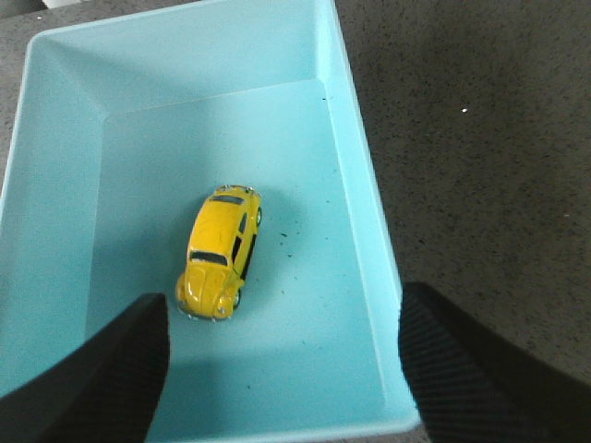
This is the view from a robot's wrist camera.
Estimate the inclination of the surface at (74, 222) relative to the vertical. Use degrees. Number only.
1
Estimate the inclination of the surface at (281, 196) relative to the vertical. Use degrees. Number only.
89
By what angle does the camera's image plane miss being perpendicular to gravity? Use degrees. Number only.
24
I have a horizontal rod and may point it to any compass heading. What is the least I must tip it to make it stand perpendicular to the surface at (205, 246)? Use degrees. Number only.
86
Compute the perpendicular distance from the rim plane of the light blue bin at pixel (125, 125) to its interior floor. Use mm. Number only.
103
